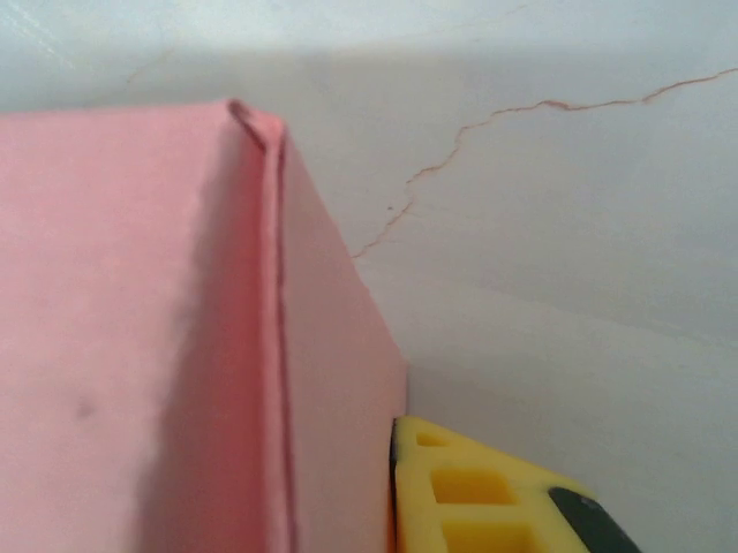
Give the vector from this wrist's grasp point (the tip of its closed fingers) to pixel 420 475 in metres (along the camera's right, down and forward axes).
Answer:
(0.007, -0.004, -0.027)

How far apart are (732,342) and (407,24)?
0.129 m

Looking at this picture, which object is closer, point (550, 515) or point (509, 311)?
point (550, 515)

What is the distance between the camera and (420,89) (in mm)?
141

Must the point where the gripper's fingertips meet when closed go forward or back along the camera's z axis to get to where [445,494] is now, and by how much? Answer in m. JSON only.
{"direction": "back", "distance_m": 0.023}

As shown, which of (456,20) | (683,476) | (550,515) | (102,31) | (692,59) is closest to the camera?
(550,515)

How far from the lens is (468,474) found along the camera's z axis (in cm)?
7.1

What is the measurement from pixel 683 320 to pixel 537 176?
0.051 m

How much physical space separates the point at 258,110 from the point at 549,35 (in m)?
0.095

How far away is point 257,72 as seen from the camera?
160mm

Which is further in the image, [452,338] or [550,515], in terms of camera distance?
[452,338]

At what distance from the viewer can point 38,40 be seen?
7.77 inches

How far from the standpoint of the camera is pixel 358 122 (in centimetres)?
14.4

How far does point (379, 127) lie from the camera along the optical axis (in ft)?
0.464

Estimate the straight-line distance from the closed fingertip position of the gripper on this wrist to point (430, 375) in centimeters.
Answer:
3.1

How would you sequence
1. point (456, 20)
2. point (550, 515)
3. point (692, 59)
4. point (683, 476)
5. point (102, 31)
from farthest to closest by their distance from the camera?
1. point (102, 31)
2. point (456, 20)
3. point (692, 59)
4. point (683, 476)
5. point (550, 515)

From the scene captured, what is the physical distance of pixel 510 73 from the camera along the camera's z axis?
134 mm

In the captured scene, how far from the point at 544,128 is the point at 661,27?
4.2 cm

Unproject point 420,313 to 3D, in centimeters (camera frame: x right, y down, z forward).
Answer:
(1.5, 1.0, 12.4)

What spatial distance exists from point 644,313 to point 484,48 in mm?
90

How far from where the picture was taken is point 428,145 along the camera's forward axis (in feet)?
0.444

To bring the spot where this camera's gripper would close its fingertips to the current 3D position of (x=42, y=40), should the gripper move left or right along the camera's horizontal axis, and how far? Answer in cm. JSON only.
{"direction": "left", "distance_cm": 14.4}

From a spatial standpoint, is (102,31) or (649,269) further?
(102,31)

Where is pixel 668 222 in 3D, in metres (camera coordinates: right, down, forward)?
(0.076, -0.013, 0.113)

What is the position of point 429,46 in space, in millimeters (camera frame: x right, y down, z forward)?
(20, -73, 144)

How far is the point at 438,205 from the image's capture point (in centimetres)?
13.0

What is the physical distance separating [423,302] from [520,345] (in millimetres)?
27
